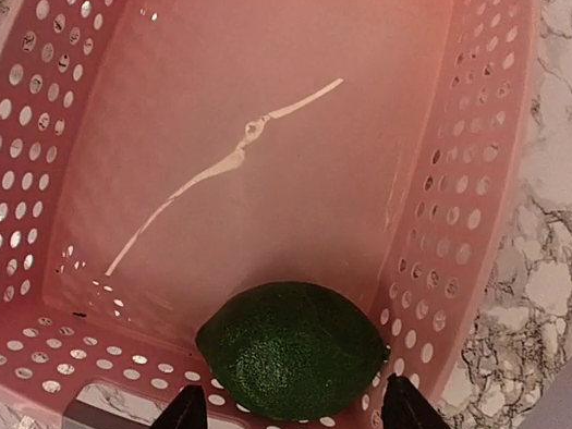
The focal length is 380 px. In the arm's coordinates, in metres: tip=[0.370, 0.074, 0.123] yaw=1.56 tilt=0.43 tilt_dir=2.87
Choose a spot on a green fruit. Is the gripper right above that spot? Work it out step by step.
Green fruit: at (294, 352)
Spot straight below the gripper: (274, 335)
Gap right in the image ≈ 0.008 m
Gap up in the image ≈ -0.007 m
Image right, in the arm's axes = (cos(yaw), sin(yaw)) = (cos(1.56), sin(1.56)) = (0.011, 1.000)
Image up, in the arm's axes = (-sin(yaw), cos(yaw)) = (-1.000, 0.011)
Move = gap right × image right + gap up × image up = 0.008 × (0.011, 1.000) + (-0.007) × (-1.000, 0.011) = (0.007, 0.008) m
Goal = tip + move = (0.370, 0.074) + (0.007, 0.008) = (0.377, 0.082) m
Distance to move = √(0.007² + 0.008²) = 0.011 m
Lined up (within 0.02 m)? 0.011 < 0.02, so yes
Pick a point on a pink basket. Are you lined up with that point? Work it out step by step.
Pink basket: at (375, 69)
Spot straight below the gripper: (274, 335)
Gap right in the image ≈ 0.064 m
Gap up in the image ≈ 0.130 m
Image right, in the arm's axes = (cos(yaw), sin(yaw)) = (cos(1.56), sin(1.56)) = (0.011, 1.000)
Image up, in the arm's axes = (-sin(yaw), cos(yaw)) = (-1.000, 0.011)
Move = gap right × image right + gap up × image up = 0.064 × (0.011, 1.000) + 0.130 × (-1.000, 0.011) = (-0.129, 0.065) m
Goal = tip + move = (0.370, 0.074) + (-0.129, 0.065) = (0.241, 0.139) m
Distance to move = √((-0.129)² + 0.065²) = 0.144 m
Lined up (within 0.02 m)? 0.144 ≥ 0.02, so no
